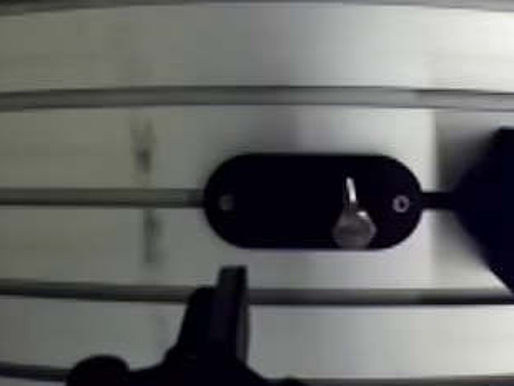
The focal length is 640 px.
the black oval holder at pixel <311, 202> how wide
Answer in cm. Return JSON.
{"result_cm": 4.4}
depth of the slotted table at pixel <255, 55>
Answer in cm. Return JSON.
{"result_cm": 29.8}
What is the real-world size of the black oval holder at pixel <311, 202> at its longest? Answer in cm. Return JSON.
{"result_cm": 10.5}
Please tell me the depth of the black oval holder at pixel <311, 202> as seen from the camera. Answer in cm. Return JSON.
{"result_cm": 29.6}
